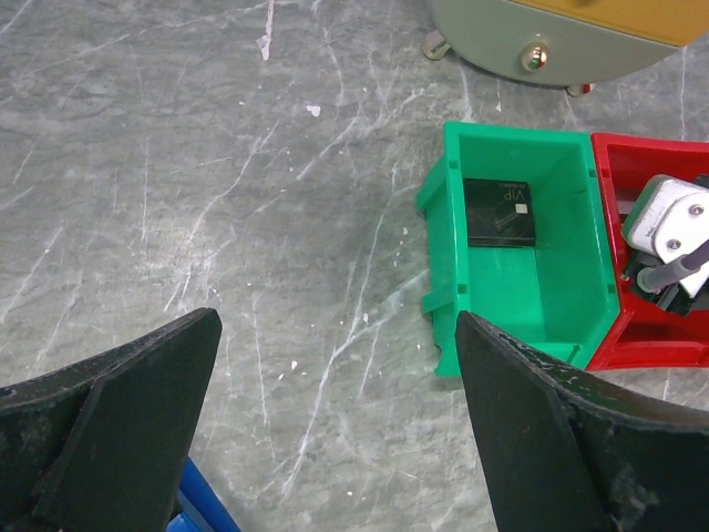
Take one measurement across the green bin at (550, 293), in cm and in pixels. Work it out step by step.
Actual size ≈ 12.9 cm
Opposite edges: (430, 250), (607, 240)
Size in the image = sqrt((607 - 430)^2 + (250 - 240)^2) = 177 px
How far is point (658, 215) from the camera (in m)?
0.23
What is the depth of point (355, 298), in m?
0.35
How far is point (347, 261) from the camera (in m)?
0.36
